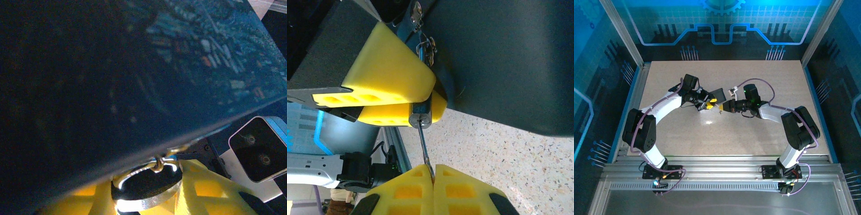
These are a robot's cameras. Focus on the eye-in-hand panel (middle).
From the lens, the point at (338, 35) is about 8 cm away.
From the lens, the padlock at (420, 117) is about 9 cm away.
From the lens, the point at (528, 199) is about 17 cm away.
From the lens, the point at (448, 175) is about 8 cm away.
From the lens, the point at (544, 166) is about 17 cm away.
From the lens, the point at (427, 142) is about 38 cm away.
